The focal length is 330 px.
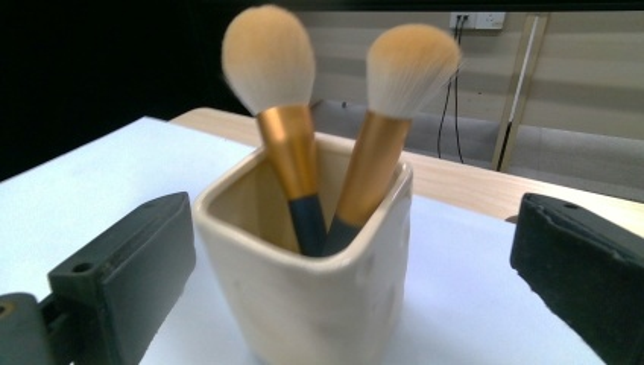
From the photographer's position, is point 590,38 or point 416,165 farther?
point 590,38

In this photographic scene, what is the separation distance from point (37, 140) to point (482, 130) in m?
1.65

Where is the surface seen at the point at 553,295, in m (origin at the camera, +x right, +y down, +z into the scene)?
(0.054, 0.027, 0.077)

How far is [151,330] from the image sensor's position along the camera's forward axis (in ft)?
0.23

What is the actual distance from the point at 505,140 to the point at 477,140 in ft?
0.66

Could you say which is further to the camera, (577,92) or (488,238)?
(577,92)

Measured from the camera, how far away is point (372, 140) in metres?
0.12

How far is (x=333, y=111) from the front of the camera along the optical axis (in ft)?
6.77

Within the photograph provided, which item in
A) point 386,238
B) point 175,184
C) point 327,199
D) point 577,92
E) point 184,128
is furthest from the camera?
point 577,92

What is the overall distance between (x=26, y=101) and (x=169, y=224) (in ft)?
3.62

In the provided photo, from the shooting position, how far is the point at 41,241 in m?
0.30

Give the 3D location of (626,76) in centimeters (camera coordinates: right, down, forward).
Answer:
(93.8, -32.1, 100.9)

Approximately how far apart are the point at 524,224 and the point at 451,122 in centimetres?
162.8

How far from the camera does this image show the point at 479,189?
0.33 metres

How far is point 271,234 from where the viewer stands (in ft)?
0.65

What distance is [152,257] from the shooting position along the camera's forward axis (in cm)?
6.9

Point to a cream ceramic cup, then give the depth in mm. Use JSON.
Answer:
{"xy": [319, 280], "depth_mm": 111}

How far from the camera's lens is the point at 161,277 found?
0.237 ft
